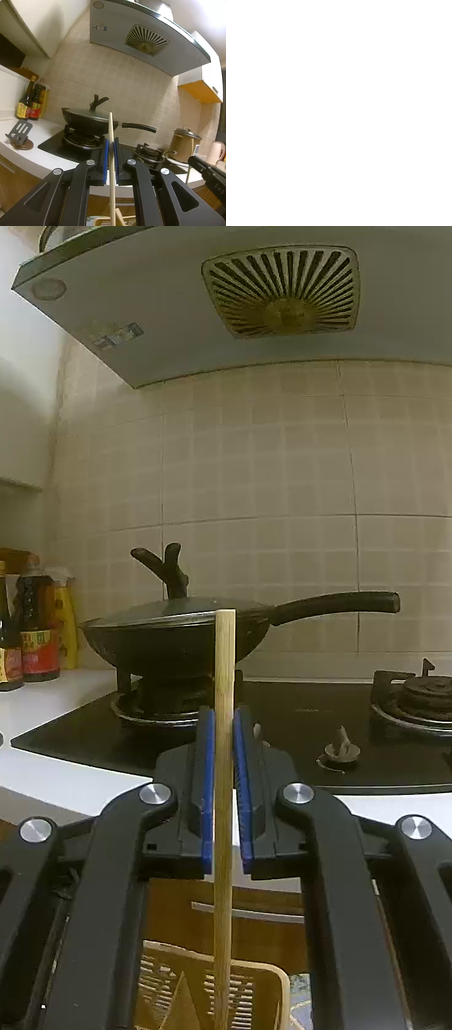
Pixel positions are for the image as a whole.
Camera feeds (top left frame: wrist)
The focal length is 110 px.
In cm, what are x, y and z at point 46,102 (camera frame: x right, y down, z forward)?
(-54.7, -8.6, 75.1)

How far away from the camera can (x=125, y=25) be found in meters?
0.557

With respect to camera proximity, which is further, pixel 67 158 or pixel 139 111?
pixel 139 111

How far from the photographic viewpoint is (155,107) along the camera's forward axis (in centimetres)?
92.6

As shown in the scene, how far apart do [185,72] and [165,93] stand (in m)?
0.349

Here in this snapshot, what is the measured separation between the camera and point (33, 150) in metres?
0.264

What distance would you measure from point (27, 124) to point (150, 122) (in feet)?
2.941

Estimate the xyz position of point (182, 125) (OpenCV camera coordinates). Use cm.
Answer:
(77.2, 13.4, 99.4)

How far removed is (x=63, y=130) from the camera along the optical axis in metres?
0.618

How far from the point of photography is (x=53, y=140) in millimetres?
410

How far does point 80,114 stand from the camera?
0.426 m

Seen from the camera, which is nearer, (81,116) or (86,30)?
(81,116)

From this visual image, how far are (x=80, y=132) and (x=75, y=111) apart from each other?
0.386ft

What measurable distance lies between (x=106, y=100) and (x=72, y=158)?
10.89 inches

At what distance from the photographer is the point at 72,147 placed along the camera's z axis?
420 millimetres

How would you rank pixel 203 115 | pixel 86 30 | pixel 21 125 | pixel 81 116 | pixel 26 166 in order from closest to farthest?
pixel 26 166, pixel 21 125, pixel 81 116, pixel 86 30, pixel 203 115

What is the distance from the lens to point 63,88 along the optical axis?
0.782 metres
